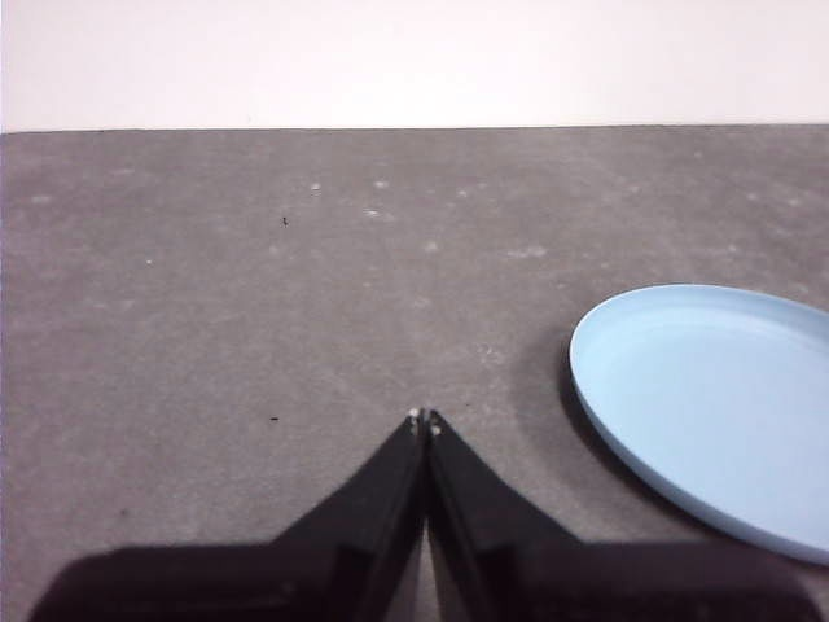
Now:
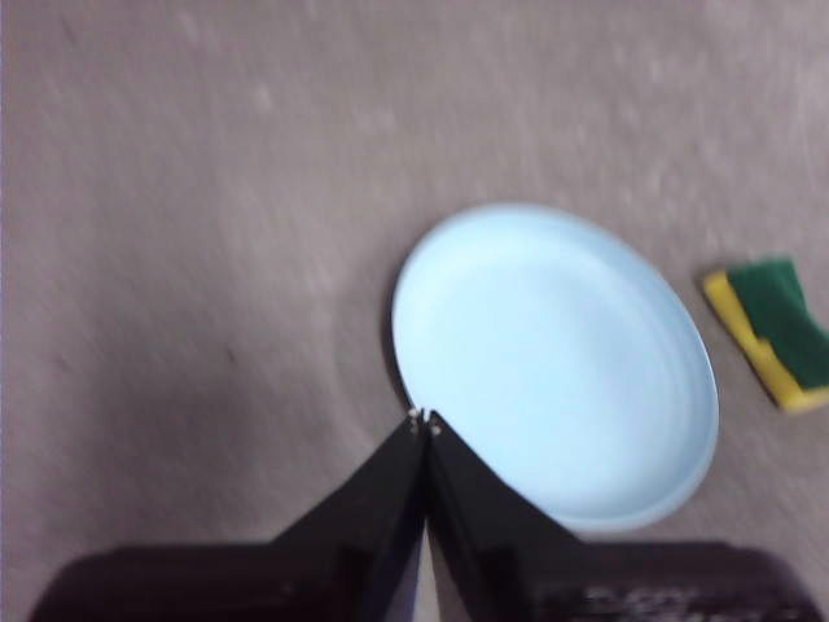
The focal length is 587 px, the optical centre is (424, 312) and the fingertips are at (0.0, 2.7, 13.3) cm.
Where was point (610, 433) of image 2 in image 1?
out of view
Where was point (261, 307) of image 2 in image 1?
[442, 379]
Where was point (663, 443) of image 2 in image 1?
out of view
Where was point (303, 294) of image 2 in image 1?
[480, 370]
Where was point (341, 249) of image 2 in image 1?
[511, 337]
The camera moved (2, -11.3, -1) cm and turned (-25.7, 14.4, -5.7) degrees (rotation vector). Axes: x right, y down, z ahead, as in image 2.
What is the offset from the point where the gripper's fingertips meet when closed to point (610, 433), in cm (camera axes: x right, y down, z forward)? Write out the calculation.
In image 1: out of view, so can't triangulate
Depth by eye ≈ 34.3 cm
Right of the camera = (x − centre x) × depth / focal length = (610 − 424) × 34.3 / 587 = 10.9 cm
Down from the camera = (y − centre y) × depth / focal length = (433 − 312) × 34.3 / 587 = 7.1 cm
From the fingertips = (right, down, depth) − fingertips = (10.9, 7.1, 34.3) − (0.0, 2.7, 13.3) = (10.9, 4.4, 21.0) cm
Is that point where the fingertips would close? no
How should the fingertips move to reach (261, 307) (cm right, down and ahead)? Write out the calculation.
In image 1: (442, 379)
Lens distortion: small
With the camera's turn undone = (442, 379) rotated by (25.7, -14.4, 5.7) degrees = (294, 98)
Disparity in y = 98 − 307 = -209 px
Pixels from centre = 98 − 312 = -214 px
Depth = (focal length × move down − pixels from centre × move ahead) / disparity = (587 × (-11.3) − (-214) × (-1)) / (-209) = (-6633.1 − 214) / (-209) = -6847.1 / (-209) = 32.8 cm
Right of the camera = (x − centre x) × depth / focal length = (261 − 424) × 32.8 / 587 = -9.1 cm
Down from the camera = (y − centre y) × depth / focal length = (307 − 312) × 32.8 / 587 = -0.3 cm
From the fingertips = (right, down, depth) − fingertips = (-9.1, -0.3, 32.8) − (0.0, 2.7, 13.3) = (-9.1, -3.0, 19.5) cm
Is that point where the fingertips would close? no
